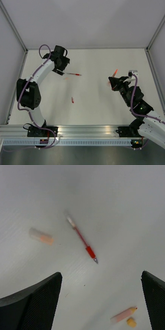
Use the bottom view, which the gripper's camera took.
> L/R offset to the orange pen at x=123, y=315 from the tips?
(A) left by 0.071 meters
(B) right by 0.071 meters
(B)
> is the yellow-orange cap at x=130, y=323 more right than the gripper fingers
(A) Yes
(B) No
(A)
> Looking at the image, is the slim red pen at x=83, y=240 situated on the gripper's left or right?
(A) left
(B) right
(A)
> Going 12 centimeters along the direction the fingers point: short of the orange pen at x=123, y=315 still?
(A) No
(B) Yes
(A)
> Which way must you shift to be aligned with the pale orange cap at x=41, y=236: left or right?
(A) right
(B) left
(B)
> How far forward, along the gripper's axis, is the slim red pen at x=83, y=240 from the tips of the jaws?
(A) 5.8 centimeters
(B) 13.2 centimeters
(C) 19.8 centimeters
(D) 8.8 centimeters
(B)
